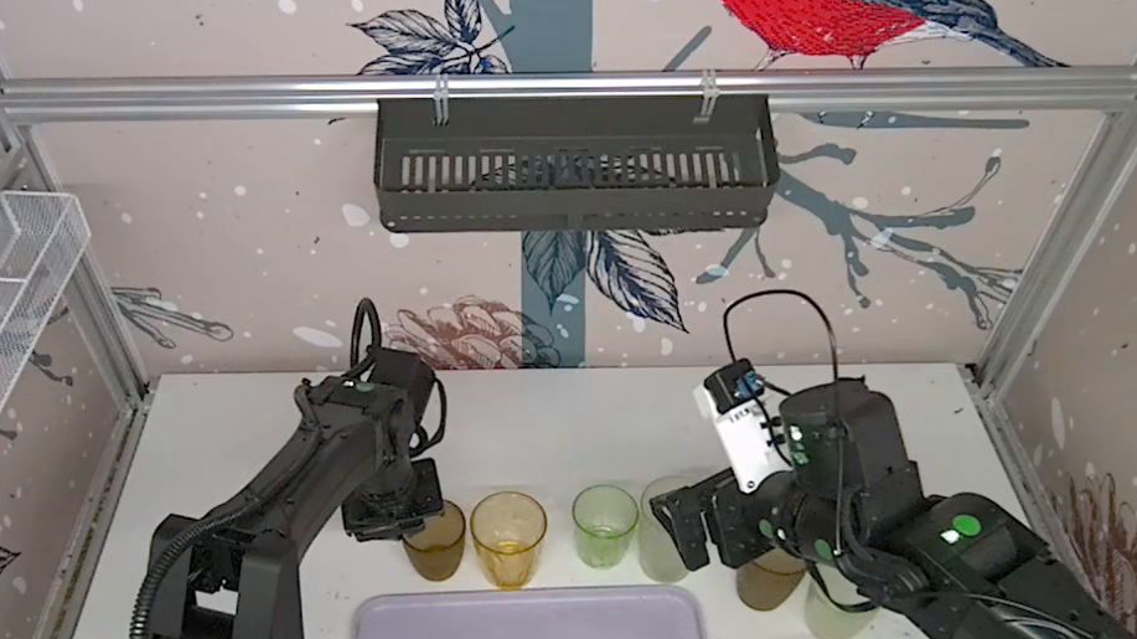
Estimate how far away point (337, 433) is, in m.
0.697
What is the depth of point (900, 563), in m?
0.529
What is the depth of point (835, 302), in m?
1.193
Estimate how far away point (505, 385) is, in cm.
126.0
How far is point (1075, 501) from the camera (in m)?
1.092
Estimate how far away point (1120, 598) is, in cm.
101.4
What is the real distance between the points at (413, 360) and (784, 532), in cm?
37.8
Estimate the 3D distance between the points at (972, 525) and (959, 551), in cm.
2.2
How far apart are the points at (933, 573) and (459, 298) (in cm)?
78.0
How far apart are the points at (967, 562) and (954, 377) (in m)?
0.820
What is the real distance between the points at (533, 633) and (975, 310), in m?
0.735
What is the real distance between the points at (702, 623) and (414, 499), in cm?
34.6
